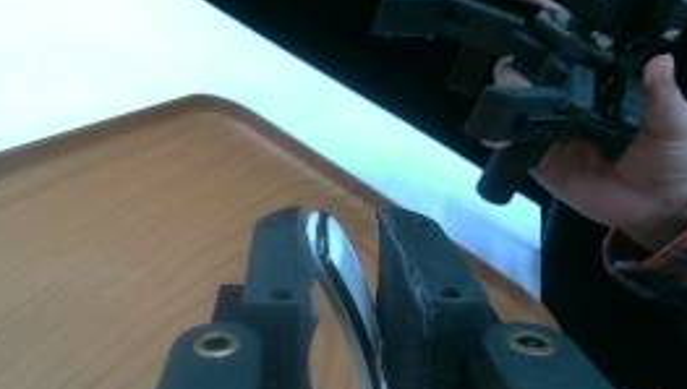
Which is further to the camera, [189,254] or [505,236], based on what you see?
[505,236]

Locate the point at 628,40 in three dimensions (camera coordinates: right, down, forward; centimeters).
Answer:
(14.4, -7.8, 30.6)

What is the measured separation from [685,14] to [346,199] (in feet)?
0.663

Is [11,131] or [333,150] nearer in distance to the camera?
[11,131]

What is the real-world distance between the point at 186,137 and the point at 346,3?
3.042 feet

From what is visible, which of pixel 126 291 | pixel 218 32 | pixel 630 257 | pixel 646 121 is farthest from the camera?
pixel 218 32

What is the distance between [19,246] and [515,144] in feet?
0.901

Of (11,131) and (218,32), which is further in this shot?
(218,32)

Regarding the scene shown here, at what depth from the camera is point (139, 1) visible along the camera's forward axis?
1.581 ft

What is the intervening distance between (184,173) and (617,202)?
266 mm

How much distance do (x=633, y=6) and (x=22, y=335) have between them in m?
0.305

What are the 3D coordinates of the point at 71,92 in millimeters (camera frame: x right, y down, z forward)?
(-153, -58, 308)

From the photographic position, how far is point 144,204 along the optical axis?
255mm

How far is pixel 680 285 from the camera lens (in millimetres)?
383

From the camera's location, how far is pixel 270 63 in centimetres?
51.9

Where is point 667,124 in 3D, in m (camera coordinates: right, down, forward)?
(0.172, -0.037, 0.322)

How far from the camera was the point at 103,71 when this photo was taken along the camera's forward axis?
13.60 inches

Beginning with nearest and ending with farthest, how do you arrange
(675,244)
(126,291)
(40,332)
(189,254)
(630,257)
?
(40,332)
(126,291)
(189,254)
(675,244)
(630,257)

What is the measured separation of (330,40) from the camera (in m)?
1.212

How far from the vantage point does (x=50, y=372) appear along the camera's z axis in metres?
0.164

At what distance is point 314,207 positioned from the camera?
1.102 feet

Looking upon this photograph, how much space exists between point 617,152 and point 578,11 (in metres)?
0.085

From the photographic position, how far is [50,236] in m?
0.209
